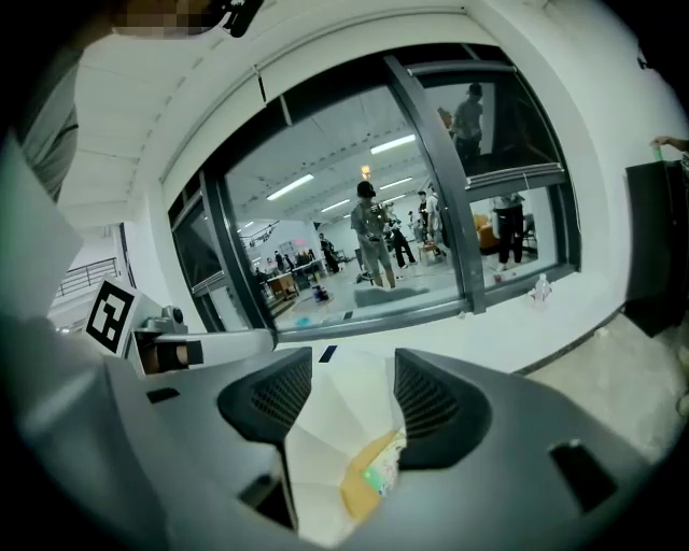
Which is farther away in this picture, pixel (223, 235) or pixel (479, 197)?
pixel (223, 235)
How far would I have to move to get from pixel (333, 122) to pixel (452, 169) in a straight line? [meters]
2.211
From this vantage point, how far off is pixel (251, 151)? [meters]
1.035
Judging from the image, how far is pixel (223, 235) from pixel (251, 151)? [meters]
0.743
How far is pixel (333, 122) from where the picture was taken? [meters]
1.831
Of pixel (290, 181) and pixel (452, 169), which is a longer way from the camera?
pixel (290, 181)
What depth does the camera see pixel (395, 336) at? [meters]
0.871
